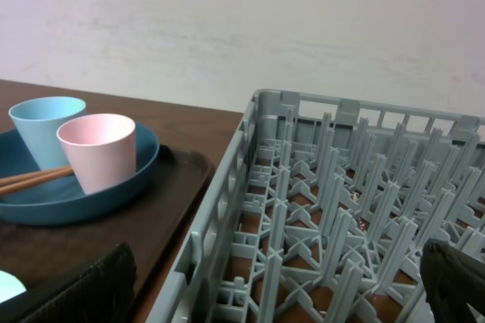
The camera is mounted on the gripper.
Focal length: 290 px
I want to know how far the plate at pixel (53, 203) is from the camera. Reply in plain English. -> The depth is 26.6 centimetres.
In this wrist-cam shot, is the plate at pixel (53, 203) on the left or the right side of the fingers? Reply in plain English. -> Left, that's it.
